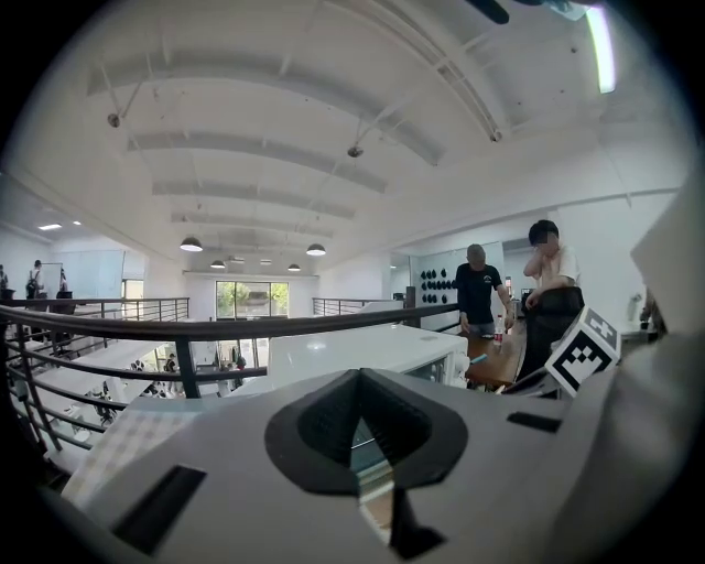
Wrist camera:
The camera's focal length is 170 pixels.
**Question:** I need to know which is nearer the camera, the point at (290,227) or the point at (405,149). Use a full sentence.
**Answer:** Checking the point at (290,227) against the point at (405,149), the one with less depth is the point at (405,149).

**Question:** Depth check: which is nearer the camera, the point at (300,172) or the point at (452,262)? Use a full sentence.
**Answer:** The nearer to the camera, of the point at (300,172) and the point at (452,262), is the point at (300,172).

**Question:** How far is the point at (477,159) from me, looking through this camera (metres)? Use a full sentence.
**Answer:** The picture puts the point at (477,159) at a depth of 1.87 meters.

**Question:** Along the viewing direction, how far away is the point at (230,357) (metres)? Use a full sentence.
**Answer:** Measured from the camera, the point at (230,357) is 5.36 meters away.

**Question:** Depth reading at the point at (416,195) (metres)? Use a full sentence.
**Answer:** The point at (416,195) has a depth from the camera of 2.95 meters.

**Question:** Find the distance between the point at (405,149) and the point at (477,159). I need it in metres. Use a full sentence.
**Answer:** The point at (405,149) and the point at (477,159) sit about 1.19 meters from each other.

